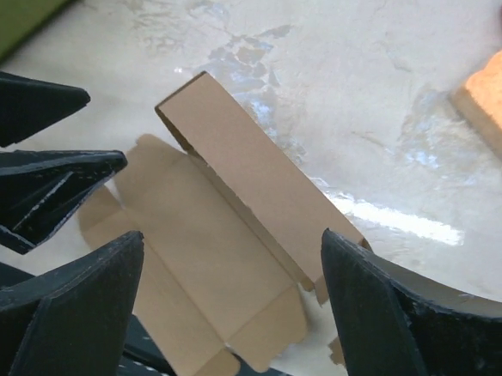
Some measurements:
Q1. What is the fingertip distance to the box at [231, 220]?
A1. My estimate: 18.9 centimeters.

